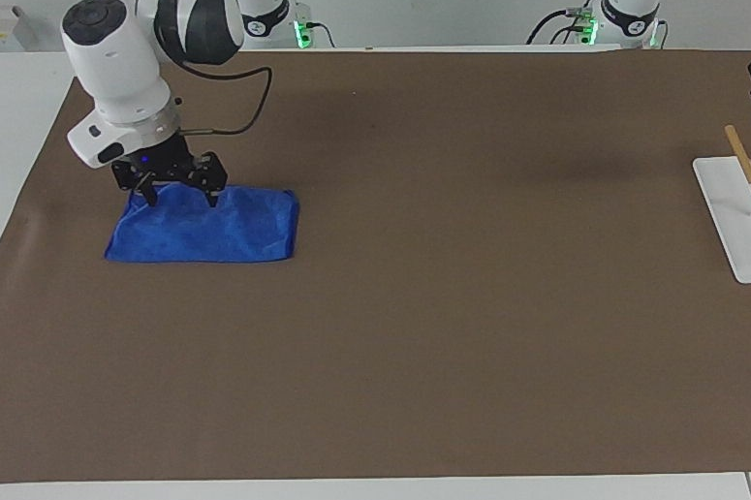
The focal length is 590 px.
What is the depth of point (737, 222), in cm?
101.0
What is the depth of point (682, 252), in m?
0.976
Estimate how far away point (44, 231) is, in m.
0.974
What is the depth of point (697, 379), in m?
0.859
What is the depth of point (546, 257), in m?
0.970
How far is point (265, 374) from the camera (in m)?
0.854
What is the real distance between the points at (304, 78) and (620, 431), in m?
0.845
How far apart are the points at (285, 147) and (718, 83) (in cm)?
86.0
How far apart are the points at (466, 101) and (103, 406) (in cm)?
77.1
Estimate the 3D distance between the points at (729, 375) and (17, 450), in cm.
98.6
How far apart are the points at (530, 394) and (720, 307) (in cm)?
33.3
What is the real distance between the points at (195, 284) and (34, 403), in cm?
25.2
